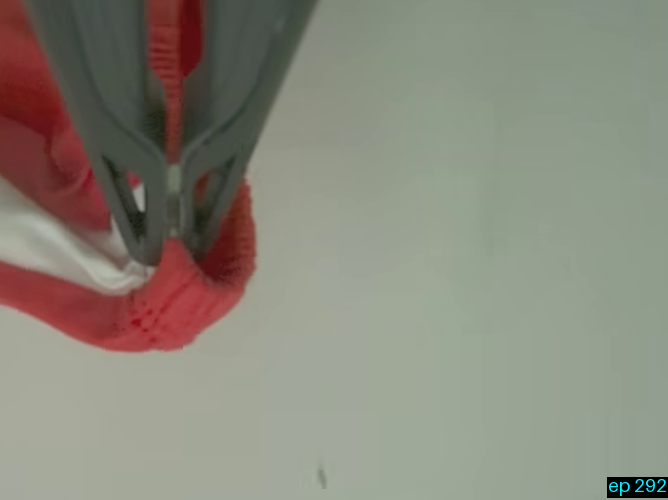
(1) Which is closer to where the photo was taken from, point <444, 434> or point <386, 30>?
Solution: point <444, 434>
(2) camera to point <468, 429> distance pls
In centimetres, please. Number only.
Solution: 26.3
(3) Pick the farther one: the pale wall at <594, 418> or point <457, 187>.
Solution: point <457, 187>
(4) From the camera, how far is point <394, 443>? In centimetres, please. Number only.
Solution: 26.7
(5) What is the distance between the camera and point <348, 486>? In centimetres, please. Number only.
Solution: 26.5
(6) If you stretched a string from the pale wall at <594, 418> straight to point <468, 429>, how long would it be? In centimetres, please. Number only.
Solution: 4.6
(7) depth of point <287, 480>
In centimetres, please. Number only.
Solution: 27.2
